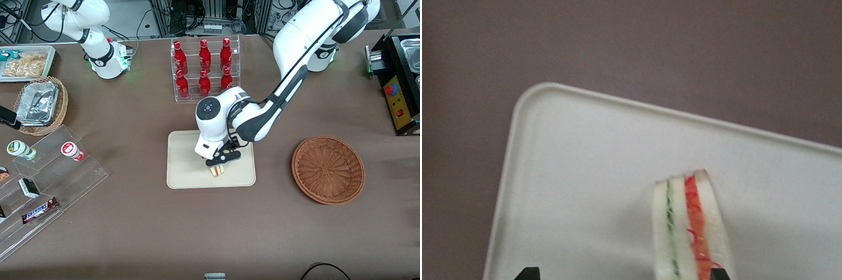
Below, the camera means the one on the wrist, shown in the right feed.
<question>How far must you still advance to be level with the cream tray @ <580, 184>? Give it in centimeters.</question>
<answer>10.3 centimeters.</answer>
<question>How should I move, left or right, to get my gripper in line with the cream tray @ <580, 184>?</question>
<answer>The cream tray @ <580, 184>? left.</answer>
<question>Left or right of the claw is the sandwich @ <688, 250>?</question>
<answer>Confirmed: right.</answer>
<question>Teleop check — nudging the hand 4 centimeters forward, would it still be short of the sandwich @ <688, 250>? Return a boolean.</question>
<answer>True</answer>
